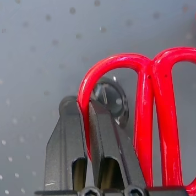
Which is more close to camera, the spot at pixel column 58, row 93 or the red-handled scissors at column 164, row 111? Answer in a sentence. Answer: In the depth comparison of the spot at pixel column 58, row 93 and the red-handled scissors at column 164, row 111, the closer one is the red-handled scissors at column 164, row 111.
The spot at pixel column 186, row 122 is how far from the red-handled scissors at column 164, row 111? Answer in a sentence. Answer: In the real scene, the red-handled scissors at column 164, row 111 and the spot at pixel column 186, row 122 are separated by 11.2 centimetres, point to point.
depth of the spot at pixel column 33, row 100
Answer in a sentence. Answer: The camera is separated from the spot at pixel column 33, row 100 by 22.9 centimetres.
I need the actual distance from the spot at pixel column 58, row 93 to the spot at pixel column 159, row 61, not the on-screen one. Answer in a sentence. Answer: The estimated distance from the spot at pixel column 159, row 61 to the spot at pixel column 58, row 93 is 12.7 centimetres.
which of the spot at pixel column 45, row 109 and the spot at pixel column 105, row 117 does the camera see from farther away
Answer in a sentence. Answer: Between the spot at pixel column 45, row 109 and the spot at pixel column 105, row 117, the greater distance from the camera belongs to the spot at pixel column 45, row 109.
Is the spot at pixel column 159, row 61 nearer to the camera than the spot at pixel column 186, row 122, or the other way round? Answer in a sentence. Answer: In the depth comparison of the spot at pixel column 186, row 122 and the spot at pixel column 159, row 61, the closer one is the spot at pixel column 159, row 61.
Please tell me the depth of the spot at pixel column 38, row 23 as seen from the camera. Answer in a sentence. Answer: The distance from the camera to the spot at pixel column 38, row 23 is 20.5 centimetres.
